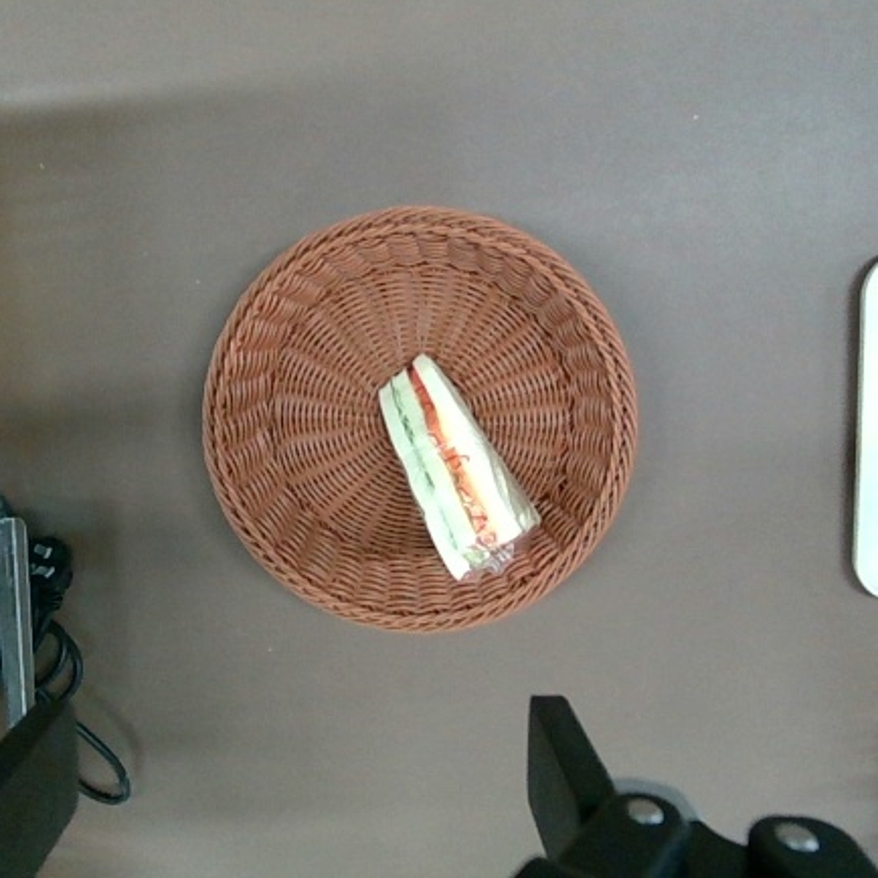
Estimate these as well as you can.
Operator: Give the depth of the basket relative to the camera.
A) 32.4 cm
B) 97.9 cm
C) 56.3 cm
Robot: C
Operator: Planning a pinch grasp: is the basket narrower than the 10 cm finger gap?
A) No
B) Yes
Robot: A
